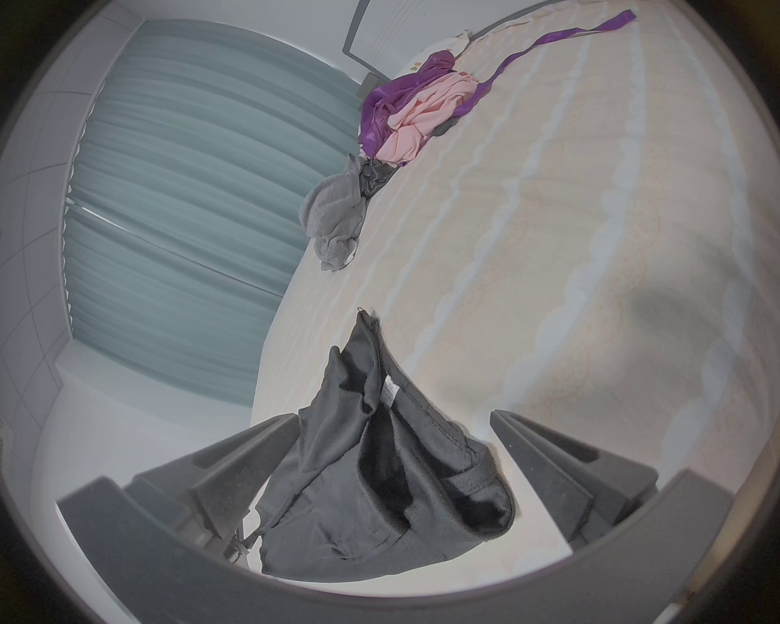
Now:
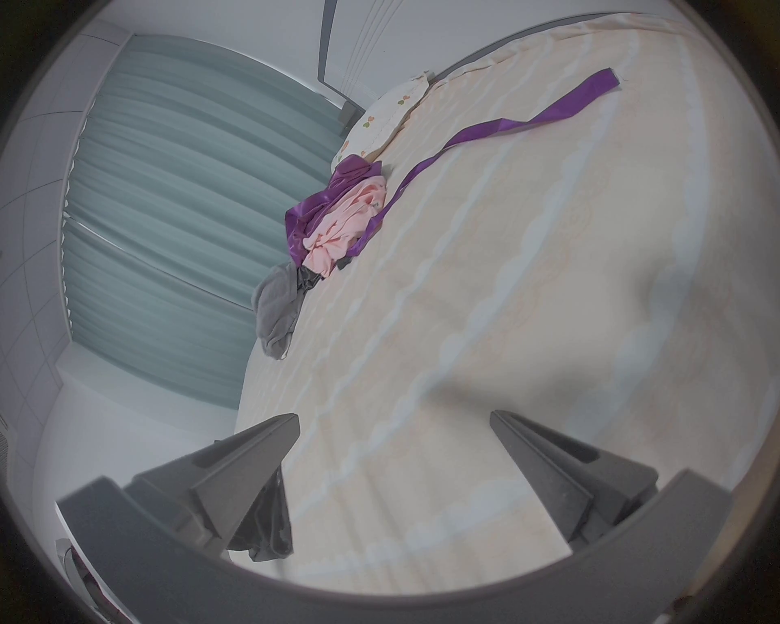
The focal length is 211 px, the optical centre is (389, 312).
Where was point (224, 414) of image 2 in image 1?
[233, 410]
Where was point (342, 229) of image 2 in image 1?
[447, 93]
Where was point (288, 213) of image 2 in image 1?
[368, 99]
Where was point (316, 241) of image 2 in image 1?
[408, 114]
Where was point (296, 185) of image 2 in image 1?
[317, 158]
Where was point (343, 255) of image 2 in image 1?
[446, 118]
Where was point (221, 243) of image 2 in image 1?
[236, 218]
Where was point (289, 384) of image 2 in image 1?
[381, 258]
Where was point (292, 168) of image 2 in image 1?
[313, 140]
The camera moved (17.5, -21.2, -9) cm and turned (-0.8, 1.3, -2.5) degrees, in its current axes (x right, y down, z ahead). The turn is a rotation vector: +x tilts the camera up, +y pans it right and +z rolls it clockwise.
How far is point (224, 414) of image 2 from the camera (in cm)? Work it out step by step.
Same point in image 1: (233, 410)
Lens distortion: too large to triangulate
Estimated depth ~ 204.5 cm
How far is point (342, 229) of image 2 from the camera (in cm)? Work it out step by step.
Same point in image 1: (447, 93)
Lens distortion: too large to triangulate
Estimated depth ~ 31.9 cm
